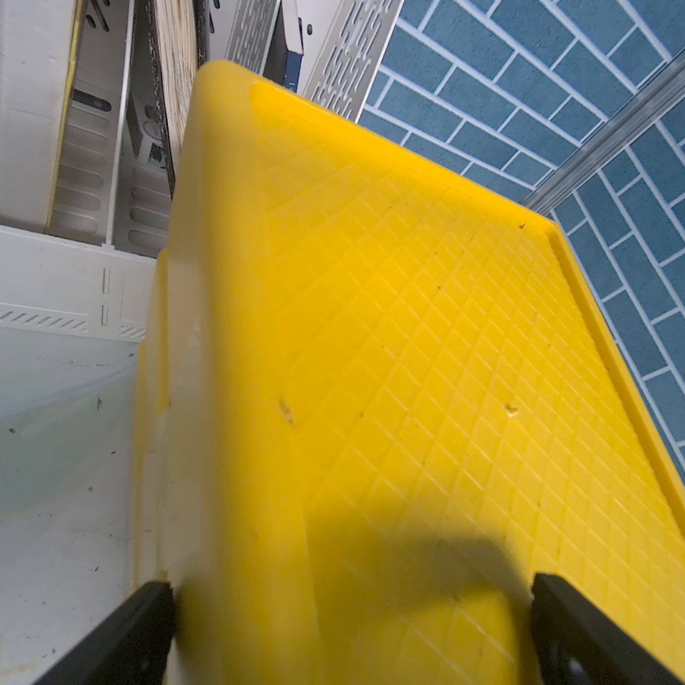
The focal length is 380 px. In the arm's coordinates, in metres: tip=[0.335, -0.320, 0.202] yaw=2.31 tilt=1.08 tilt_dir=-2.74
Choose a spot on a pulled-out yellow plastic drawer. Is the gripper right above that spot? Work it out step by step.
Pulled-out yellow plastic drawer: pixel (409, 446)
Spot straight below the gripper: (349, 584)
Error right in the image ≈ 0.004 m
Error up in the image ≈ 0.028 m
Image right, in the arm's axes = (cos(yaw), sin(yaw)) = (cos(2.31), sin(2.31)) = (-0.674, 0.739)
Image up, in the arm's axes = (-sin(yaw), cos(yaw)) = (-0.739, -0.674)
Move = error right * image right + error up * image up = 0.004 * (-0.674, 0.739) + 0.028 * (-0.739, -0.674) = (-0.023, -0.016) m
Target = tip + move = (0.335, -0.320) + (-0.023, -0.016) = (0.312, -0.336) m
Distance to move = sqrt((-0.023)^2 + (-0.016)^2) = 0.028 m
Lined up (within 0.02 m)? 0.028 >= 0.02, so no
